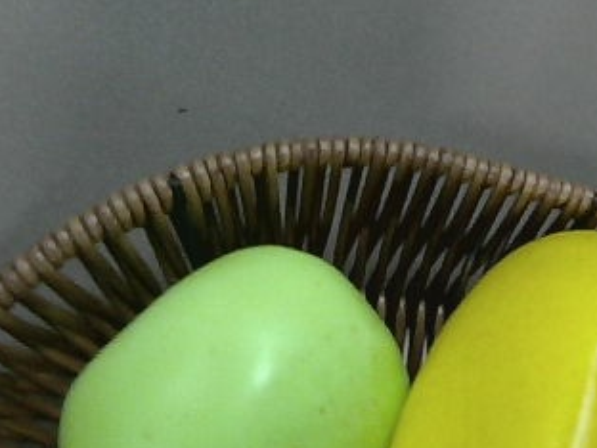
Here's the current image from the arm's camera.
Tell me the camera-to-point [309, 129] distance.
Roughly 9.4 in
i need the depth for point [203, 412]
Roughly 6.2 in
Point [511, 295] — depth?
Roughly 6.1 in
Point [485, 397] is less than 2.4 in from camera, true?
No
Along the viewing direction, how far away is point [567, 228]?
Roughly 8.4 in
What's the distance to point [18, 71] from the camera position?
Roughly 8.8 in
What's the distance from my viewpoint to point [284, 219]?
Roughly 8.2 in
